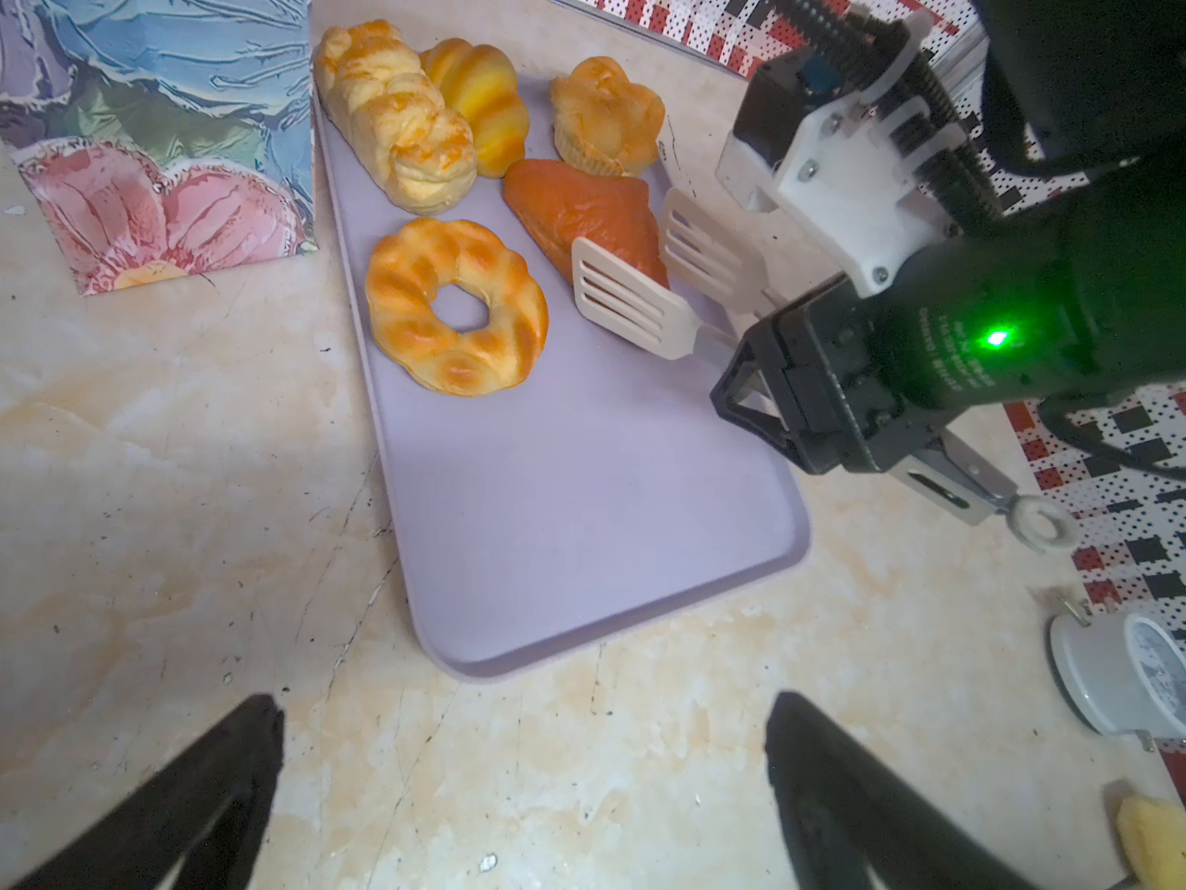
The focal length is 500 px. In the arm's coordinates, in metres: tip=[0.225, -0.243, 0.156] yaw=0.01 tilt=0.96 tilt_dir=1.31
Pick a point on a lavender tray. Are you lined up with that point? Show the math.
Lavender tray: at (583, 505)
Where the gripper would land if it went straight down: (396, 710)
Gap right in the image ≈ 0.094 m
Gap up in the image ≈ 0.096 m
Image right, in the arm's axes = (cos(yaw), sin(yaw)) = (cos(0.01), sin(0.01)) = (1.000, 0.010)
Image up, in the arm's axes = (-sin(yaw), cos(yaw)) = (-0.010, 1.000)
Move = gap right * image right + gap up * image up = 0.094 * (1.000, 0.010) + 0.096 * (-0.010, 1.000) = (0.093, 0.097) m
Goal = tip + move = (0.225, -0.243) + (0.093, 0.097) = (0.318, -0.146) m
Length of the move = sqrt(0.093^2 + 0.097^2) = 0.134 m
Lined up (within 0.02 m)? 0.134 >= 0.02, so no
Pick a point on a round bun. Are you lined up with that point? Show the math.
Round bun: at (431, 254)
Where the gripper would land if it went straight down: (396, 710)
Gap right in the image ≈ -0.008 m (measured parallel to the ground, though from here the point appears right of the landing spot)
Gap up in the image ≈ 0.212 m
Image right, in the arm's axes = (cos(yaw), sin(yaw)) = (cos(0.01), sin(0.01)) = (1.000, 0.010)
Image up, in the arm's axes = (-sin(yaw), cos(yaw)) = (-0.010, 1.000)
Move = gap right * image right + gap up * image up = -0.008 * (1.000, 0.010) + 0.212 * (-0.010, 1.000) = (-0.010, 0.212) m
Goal = tip + move = (0.225, -0.243) + (-0.010, 0.212) = (0.215, -0.031) m
Length of the move = sqrt((-0.010)^2 + 0.212^2) = 0.212 m
Lined up (within 0.02 m)? 0.212 >= 0.02, so no
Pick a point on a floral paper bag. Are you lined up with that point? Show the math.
Floral paper bag: at (144, 100)
Where the gripper would land if it went straight down: (396, 710)
Gap right in the image ≈ -0.122 m
Gap up in the image ≈ 0.183 m
Image right, in the arm's axes = (cos(yaw), sin(yaw)) = (cos(0.01), sin(0.01)) = (1.000, 0.010)
Image up, in the arm's axes = (-sin(yaw), cos(yaw)) = (-0.010, 1.000)
Move = gap right * image right + gap up * image up = -0.122 * (1.000, 0.010) + 0.183 * (-0.010, 1.000) = (-0.124, 0.182) m
Goal = tip + move = (0.225, -0.243) + (-0.124, 0.182) = (0.101, -0.061) m
Length of the move = sqrt((-0.124)^2 + 0.182^2) = 0.220 m
Lined up (within 0.02 m)? 0.220 >= 0.02, so no
